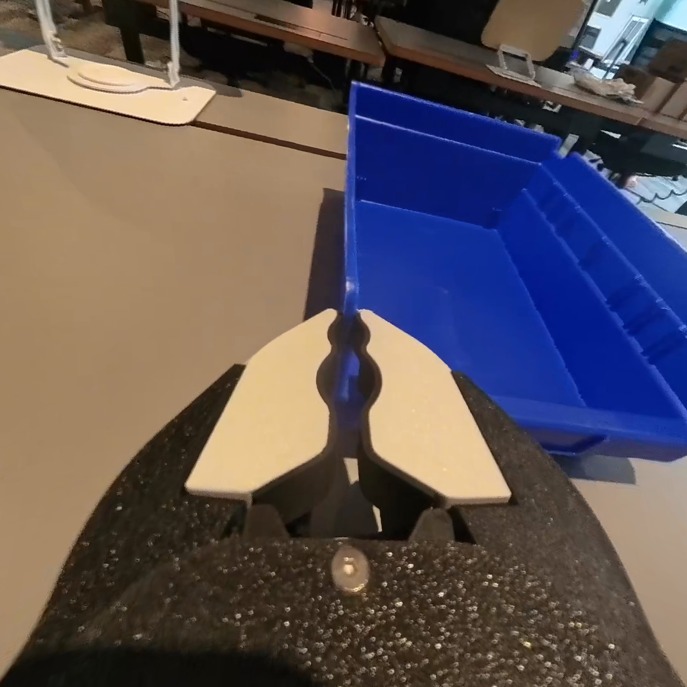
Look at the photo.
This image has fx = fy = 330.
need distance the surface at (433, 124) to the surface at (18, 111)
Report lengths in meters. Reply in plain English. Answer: About 0.411 m, straight-line.
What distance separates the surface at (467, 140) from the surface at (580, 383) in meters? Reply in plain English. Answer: I'd say 0.245 m.
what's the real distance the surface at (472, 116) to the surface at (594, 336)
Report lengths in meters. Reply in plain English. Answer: roughly 0.225 m
